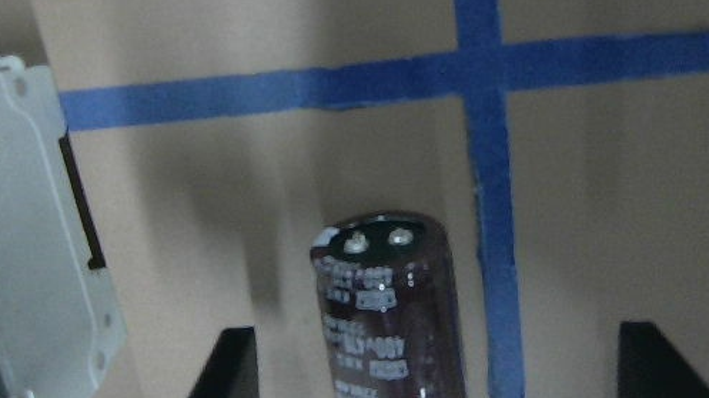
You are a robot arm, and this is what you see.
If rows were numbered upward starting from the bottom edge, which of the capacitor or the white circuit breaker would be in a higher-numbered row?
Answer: the white circuit breaker
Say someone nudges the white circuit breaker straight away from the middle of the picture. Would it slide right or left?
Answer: left
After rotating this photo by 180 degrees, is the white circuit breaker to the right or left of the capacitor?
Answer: right
